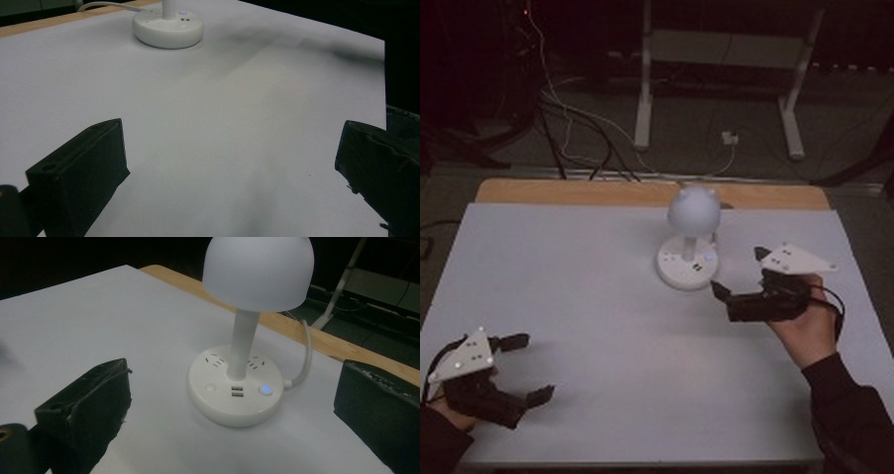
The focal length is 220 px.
Operator: Given 20 cm, is point (211, 303) nearer the camera than that? Write 1 for yes and 0 for no.
Robot: 0
Operator: Does point (163, 395) lie beyond 15 cm of the camera? Write 1 for yes and 0 for no.
Robot: 1
Operator: i need the depth for the base button at (267, 389)
Robot: 24.8 cm
